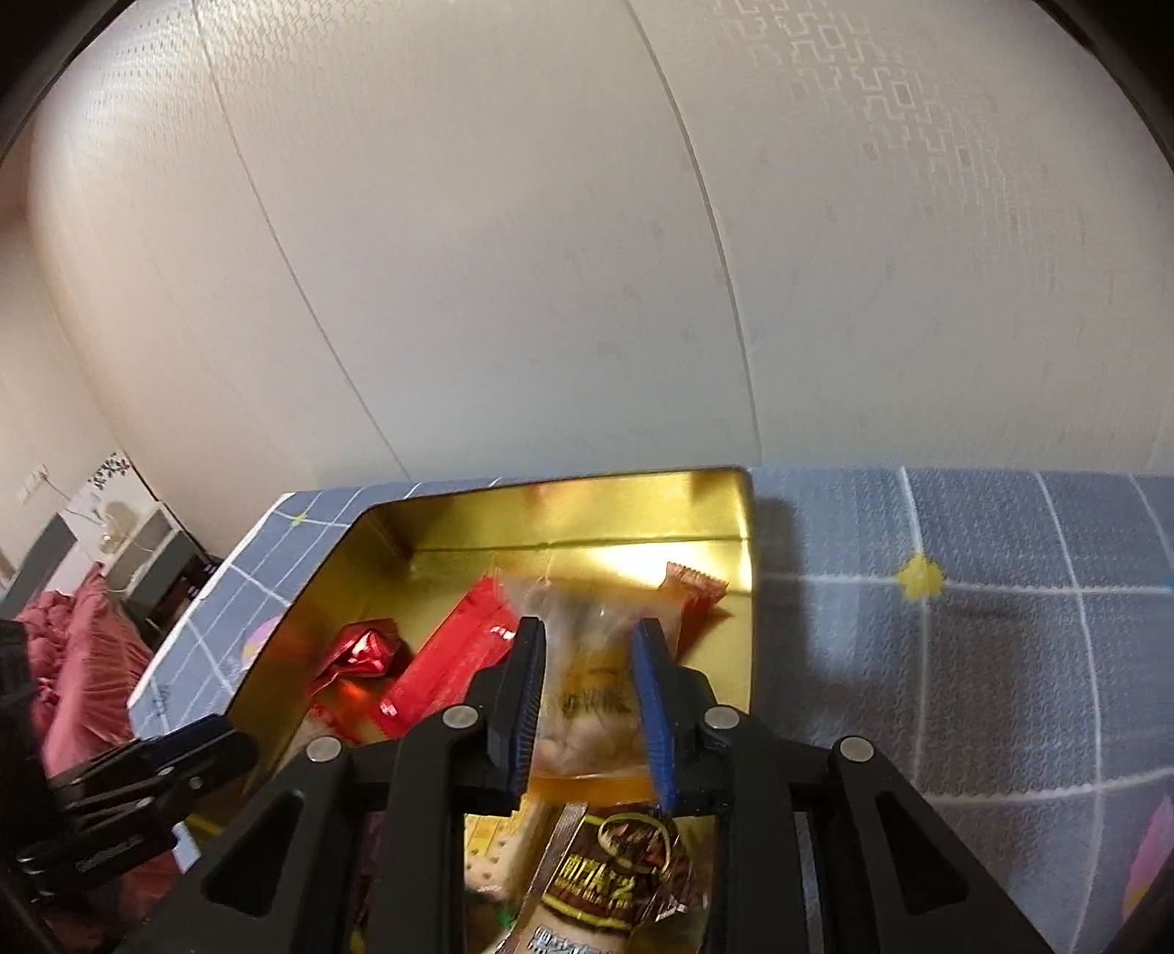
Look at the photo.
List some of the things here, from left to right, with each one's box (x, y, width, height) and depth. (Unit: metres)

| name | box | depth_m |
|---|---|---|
| gold metal box | [189, 468, 565, 372] | 0.337 |
| red snack packet | [309, 619, 98, 77] | 0.241 |
| red snack packet | [372, 577, 147, 161] | 0.233 |
| red snack packet | [658, 561, 71, 97] | 0.214 |

